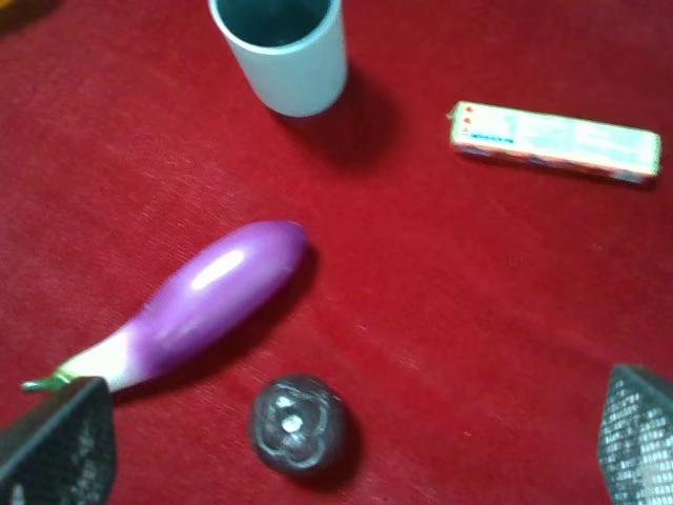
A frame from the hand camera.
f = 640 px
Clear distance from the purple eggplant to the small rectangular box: 4.5 inches
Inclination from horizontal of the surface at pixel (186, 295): 5 degrees
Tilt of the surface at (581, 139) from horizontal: 1 degree
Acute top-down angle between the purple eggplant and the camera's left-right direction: 33 degrees
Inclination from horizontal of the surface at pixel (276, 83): 87 degrees
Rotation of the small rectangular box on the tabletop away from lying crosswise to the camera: 12 degrees
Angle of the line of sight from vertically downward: 11 degrees
